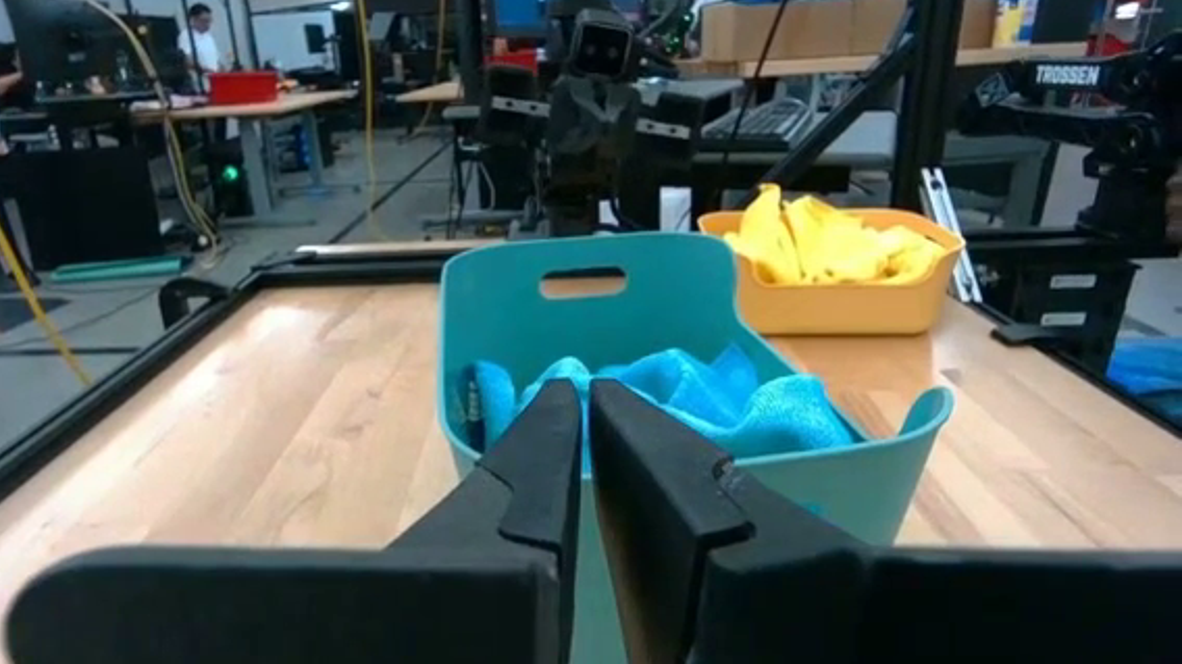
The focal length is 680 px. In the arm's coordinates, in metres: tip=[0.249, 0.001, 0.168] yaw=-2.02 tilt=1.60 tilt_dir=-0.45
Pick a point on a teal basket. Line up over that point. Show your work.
Teal basket: pixel (685, 298)
Spot straight below the gripper: below the image
Gap right in the image ≈ 0.095 m
Gap up in the image ≈ 0.343 m
Image right, in the arm's axes = (cos(yaw), sin(yaw)) = (cos(-2.02), sin(-2.02)) = (-0.434, -0.901)
Image up, in the arm's axes = (-sin(yaw), cos(yaw)) = (0.901, -0.434)
Move = gap right × image right + gap up × image up = 0.095 × (-0.434, -0.901) + 0.343 × (0.901, -0.434) = (0.268, -0.234) m
New position = tip + move = (0.249, 0.001) + (0.268, -0.234) = (0.517, -0.233) m
Distance to move = √(0.268² + (-0.234)²) = 0.356 m
Lined up already (within 0.02 m)? 0.356 ≥ 0.02, so no
